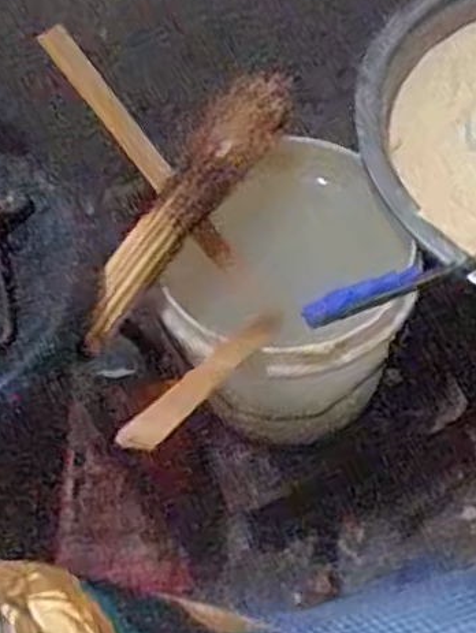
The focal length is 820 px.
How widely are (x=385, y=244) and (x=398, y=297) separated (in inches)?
9.29

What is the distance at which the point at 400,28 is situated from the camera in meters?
0.912

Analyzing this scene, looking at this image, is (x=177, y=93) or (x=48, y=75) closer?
(x=48, y=75)

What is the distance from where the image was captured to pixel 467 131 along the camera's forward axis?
0.847 metres

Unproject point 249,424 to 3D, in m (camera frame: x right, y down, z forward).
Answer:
(0.012, 0.111, 0.847)

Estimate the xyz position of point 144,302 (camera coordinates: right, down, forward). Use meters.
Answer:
(-0.085, -0.013, 0.744)

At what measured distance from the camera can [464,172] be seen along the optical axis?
2.769 ft

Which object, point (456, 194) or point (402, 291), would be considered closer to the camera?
point (402, 291)

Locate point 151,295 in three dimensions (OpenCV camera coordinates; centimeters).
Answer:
(-7.9, -1.9, 74.4)

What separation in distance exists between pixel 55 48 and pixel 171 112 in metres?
0.238

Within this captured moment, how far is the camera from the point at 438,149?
84.9 cm

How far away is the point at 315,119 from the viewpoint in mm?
874

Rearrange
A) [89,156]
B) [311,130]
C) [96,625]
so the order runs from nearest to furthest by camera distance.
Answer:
[96,625] < [89,156] < [311,130]

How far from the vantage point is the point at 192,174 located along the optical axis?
0.769 m

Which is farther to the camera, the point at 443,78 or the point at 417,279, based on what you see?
the point at 443,78

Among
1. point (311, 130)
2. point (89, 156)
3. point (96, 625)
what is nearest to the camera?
point (96, 625)

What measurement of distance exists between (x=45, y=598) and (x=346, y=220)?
64.9 centimetres

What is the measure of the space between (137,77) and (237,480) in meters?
0.439

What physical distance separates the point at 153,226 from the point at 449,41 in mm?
419

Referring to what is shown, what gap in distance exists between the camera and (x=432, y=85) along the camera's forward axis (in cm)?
87.7

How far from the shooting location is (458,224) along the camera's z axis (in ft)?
2.710

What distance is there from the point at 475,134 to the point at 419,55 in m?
0.123

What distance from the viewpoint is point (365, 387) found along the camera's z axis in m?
0.836
